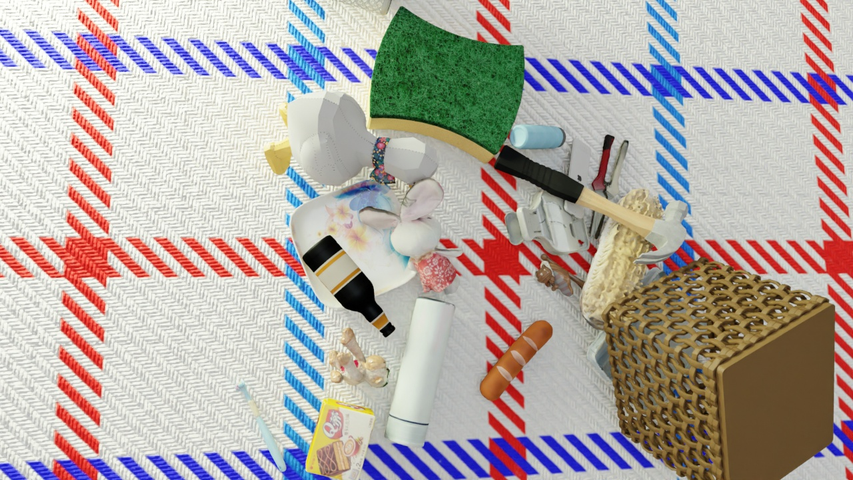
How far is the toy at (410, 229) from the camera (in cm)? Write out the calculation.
Edges: (407, 192), (454, 290)
Real span across the line of sight ≈ 17.2 cm
Span in the image = √((454 - 407)² + (290 - 192)²) = 109 px
Focal length ≈ 610 px
Depth = focal length · real span / span in the image = 610 · 17.2 / 109 = 96.3 cm
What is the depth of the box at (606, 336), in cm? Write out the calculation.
Edges: (693, 263), (606, 374)
Real span across the line of sight ≈ 24.5 cm
Span in the image = √((693 - 606)² + (374 - 263)²) = 141 px
Depth = focal length · real span / span in the image = 610 · 24.5 / 141 = 106.0 cm
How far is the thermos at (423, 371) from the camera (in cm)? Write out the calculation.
Edges: (437, 299), (403, 445)
Real span across the line of sight ≈ 23.9 cm
Span in the image = √((437 - 403)² + (445 - 299)²) = 150 px
Depth = focal length · real span / span in the image = 610 · 23.9 / 150 = 97.2 cm
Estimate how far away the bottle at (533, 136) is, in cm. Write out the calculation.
Edges: (509, 136), (565, 136)
Real span across the line of sight ≈ 9.7 cm
Span in the image = 565 - 509 = 56 px
Depth = focal length · real span / span in the image = 610 · 9.7 / 56 = 105.7 cm
